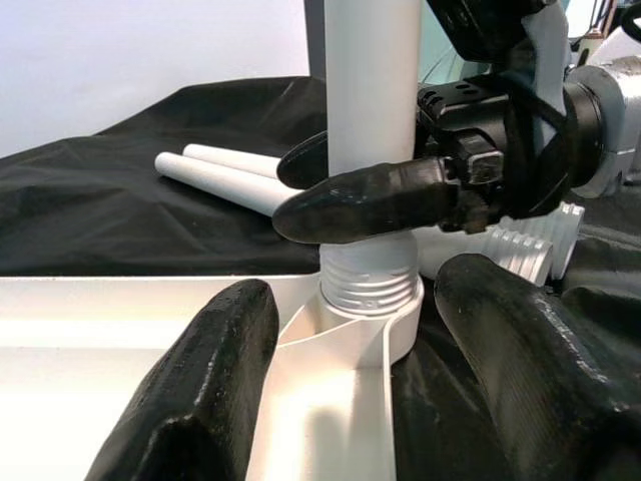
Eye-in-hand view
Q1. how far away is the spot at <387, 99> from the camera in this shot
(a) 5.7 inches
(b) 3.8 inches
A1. a

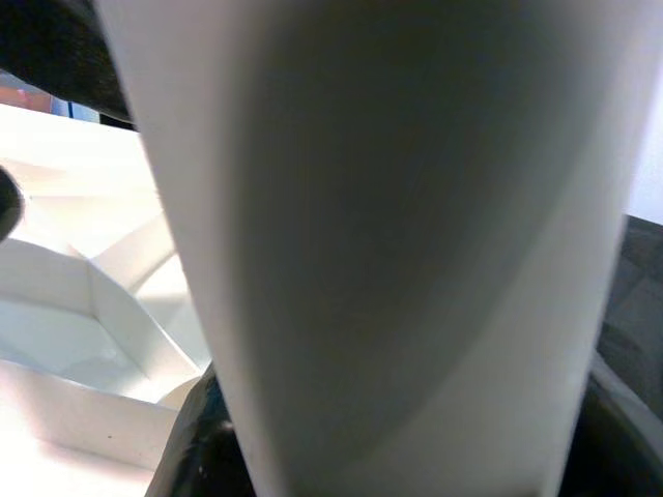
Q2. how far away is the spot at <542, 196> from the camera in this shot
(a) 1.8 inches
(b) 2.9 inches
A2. a

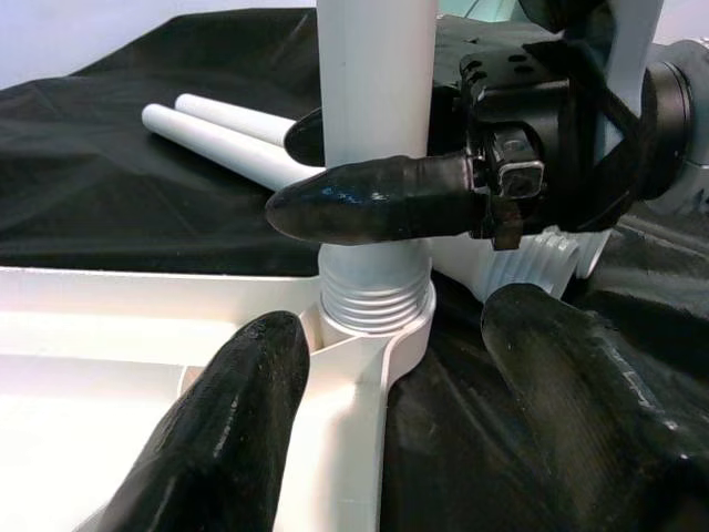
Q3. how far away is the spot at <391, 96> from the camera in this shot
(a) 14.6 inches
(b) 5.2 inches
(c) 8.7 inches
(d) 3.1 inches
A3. b

